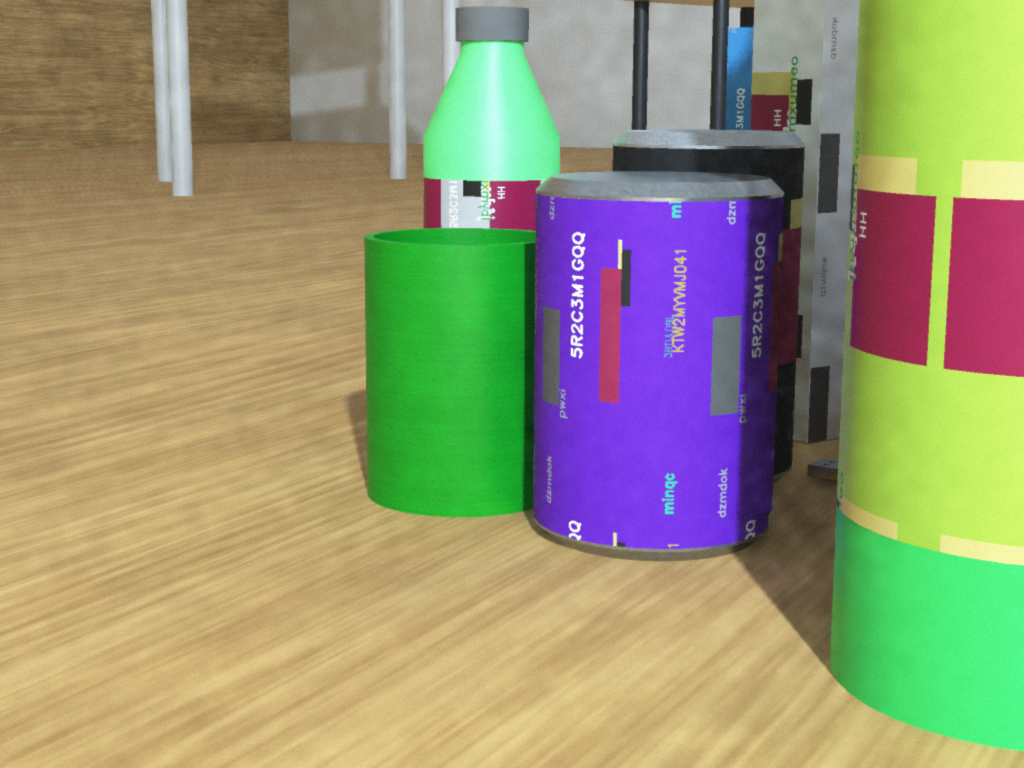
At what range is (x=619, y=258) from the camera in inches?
16.77

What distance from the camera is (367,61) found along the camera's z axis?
14.897ft

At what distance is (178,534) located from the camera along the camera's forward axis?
18.46 inches

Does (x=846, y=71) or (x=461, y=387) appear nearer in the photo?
(x=461, y=387)

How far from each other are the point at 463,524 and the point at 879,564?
17.8 cm

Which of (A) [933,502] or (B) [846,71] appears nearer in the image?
(A) [933,502]

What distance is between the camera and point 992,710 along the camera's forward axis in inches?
12.45

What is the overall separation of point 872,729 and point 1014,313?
94 millimetres

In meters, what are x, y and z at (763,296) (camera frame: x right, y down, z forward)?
(0.073, -0.025, 0.439)

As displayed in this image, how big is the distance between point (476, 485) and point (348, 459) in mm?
94

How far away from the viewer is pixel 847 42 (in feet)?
1.88

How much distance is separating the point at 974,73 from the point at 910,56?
0.02m

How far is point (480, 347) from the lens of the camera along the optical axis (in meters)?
0.48

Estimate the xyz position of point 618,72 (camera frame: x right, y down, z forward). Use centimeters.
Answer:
(29.1, -85.2, 415.2)

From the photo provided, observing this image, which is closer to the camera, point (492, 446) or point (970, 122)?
point (970, 122)

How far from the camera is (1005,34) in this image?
0.964 feet

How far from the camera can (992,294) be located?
0.30 meters

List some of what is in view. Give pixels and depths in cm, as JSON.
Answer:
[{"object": "can", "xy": [656, 361], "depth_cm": 42.9}]
